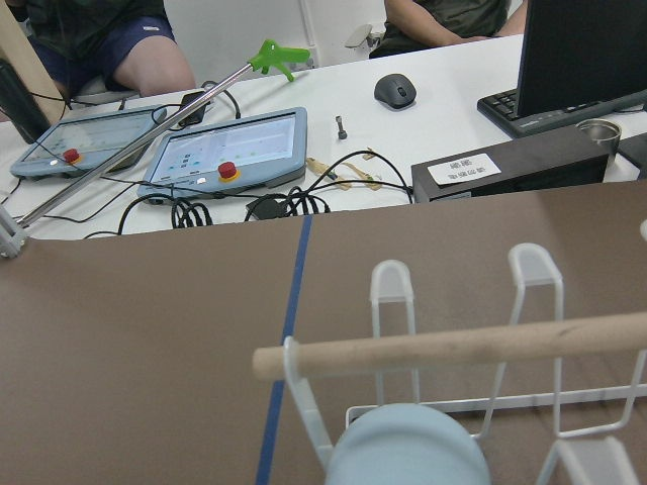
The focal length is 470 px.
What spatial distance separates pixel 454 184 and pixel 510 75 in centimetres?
41.0

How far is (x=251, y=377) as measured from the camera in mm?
405

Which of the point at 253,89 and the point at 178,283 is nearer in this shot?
the point at 178,283

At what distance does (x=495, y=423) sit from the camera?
319 millimetres

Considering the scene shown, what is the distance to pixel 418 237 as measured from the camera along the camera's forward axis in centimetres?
47.4

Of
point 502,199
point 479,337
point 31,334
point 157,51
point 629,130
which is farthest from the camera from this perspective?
point 157,51

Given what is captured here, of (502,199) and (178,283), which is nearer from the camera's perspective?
(502,199)

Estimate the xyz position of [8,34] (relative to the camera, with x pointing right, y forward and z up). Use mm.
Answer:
(-720, 1057, 470)

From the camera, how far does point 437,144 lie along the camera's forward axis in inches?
29.94

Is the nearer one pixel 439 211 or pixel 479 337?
pixel 479 337

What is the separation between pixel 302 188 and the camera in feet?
2.500

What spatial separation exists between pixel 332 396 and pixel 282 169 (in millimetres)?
468

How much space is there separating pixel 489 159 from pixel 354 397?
0.372m

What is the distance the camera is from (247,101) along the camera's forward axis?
1.067 m

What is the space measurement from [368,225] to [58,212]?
70.5cm

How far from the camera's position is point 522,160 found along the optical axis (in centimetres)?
57.9

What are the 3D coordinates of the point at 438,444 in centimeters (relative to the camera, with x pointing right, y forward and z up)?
(4.9, 20.1, -8.8)

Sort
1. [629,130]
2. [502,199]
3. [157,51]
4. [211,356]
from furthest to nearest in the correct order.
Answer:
1. [157,51]
2. [629,130]
3. [502,199]
4. [211,356]

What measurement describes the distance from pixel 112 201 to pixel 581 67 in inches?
31.66

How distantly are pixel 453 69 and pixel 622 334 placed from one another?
831 mm

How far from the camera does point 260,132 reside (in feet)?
2.902

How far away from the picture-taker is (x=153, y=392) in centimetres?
42.0

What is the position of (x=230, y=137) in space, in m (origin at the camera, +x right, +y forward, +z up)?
(-0.180, 0.900, 0.198)
